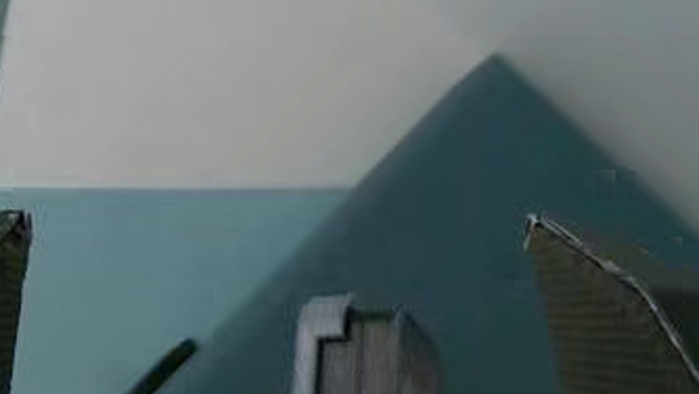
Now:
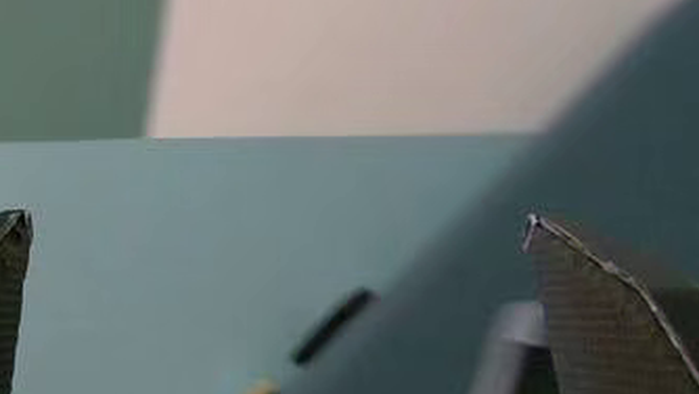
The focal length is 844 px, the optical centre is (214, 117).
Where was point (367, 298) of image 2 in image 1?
[193, 350]
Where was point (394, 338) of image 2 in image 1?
[217, 388]
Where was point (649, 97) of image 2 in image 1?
[452, 158]
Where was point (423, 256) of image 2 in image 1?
[247, 307]
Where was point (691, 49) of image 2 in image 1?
[488, 115]
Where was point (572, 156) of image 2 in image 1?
[384, 211]
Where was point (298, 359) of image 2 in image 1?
out of view
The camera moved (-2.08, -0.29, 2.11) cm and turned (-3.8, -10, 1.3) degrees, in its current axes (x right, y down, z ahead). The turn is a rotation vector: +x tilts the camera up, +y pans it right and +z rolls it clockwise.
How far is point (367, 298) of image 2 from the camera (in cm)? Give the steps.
Match in image 1: (193, 350)
Lens distortion: small
With the camera's turn undone = (193, 350) rotated by (3.8, 10, -1.3) degrees = (345, 292)
Parallax in x = 345 - 367 = -22 px
Pixels from centre = 345 - 214 = 131 px
Depth = (focal length * move right - pixels from centre * move ahead) / parallax = (844 * (-2.08) - 131 * 2.11) / (-22) = (-1755.52 - 276.41) / (-22) = -2031.93 / (-22) = 92.4 cm
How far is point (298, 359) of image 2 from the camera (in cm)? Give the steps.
Match in image 1: out of view, so can't triangulate
Estimated depth ≈ 90.9 cm
